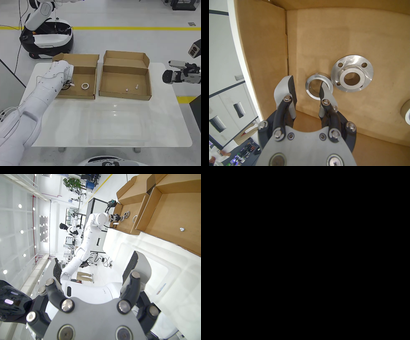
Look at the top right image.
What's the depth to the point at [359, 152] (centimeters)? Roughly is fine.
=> Close to 12 cm.
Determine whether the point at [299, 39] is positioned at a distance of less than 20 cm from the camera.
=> yes
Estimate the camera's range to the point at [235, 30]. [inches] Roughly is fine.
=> 3 in from the camera.
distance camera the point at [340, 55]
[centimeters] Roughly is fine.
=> Estimated at 11 cm.
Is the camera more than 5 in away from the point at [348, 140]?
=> no
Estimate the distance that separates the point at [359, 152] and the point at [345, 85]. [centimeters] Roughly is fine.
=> Roughly 13 cm in a straight line.
